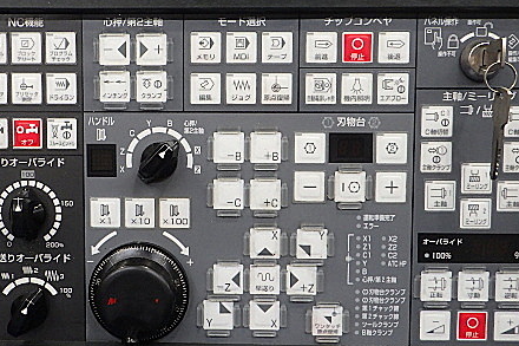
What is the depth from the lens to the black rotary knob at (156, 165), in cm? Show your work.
Opposite edges: (158, 142), (158, 182)
Actual size across the view ≈ 2.5 cm
Apparent size = 182 − 142 = 40 px
Focal length ≈ 610 px
Depth = focal length × actual size / apparent size = 610 × 2.5 / 40 = 38.1 cm
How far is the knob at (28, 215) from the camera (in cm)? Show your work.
Opposite edges: (28, 189), (28, 241)
Actual size across the view ≈ 3.2 cm
Apparent size = 241 − 189 = 52 px
Depth = focal length × actual size / apparent size = 610 × 3.2 / 52 = 37.5 cm
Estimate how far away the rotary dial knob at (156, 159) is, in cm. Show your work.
Opposite edges: (158, 142), (158, 182)
Actual size across the view ≈ 2.5 cm
Apparent size = 182 − 142 = 40 px
Depth = focal length × actual size / apparent size = 610 × 2.5 / 40 = 38.1 cm
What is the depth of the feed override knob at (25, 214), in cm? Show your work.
Opposite edges: (27, 188), (27, 241)
Actual size across the view ≈ 3.3 cm
Apparent size = 241 − 188 = 53 px
Depth = focal length × actual size / apparent size = 610 × 3.3 / 53 = 38.0 cm
